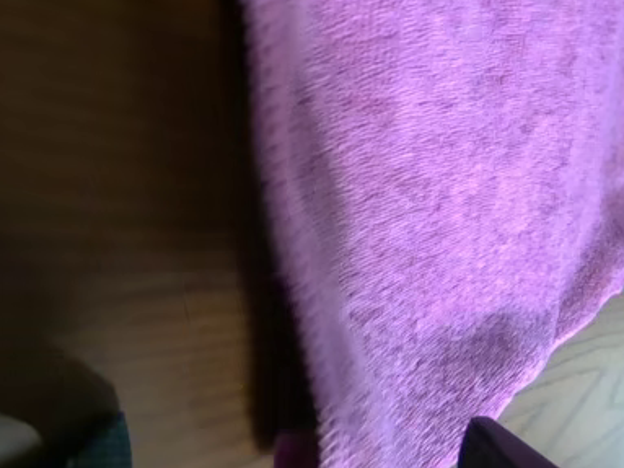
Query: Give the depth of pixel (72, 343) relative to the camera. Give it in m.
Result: 0.085 m
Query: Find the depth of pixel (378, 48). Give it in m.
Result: 0.120 m
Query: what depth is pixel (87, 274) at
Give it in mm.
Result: 84 mm
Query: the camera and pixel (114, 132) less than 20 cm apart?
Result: Yes
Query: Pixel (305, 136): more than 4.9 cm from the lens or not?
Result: Yes
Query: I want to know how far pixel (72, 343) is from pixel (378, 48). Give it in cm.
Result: 8.8 cm
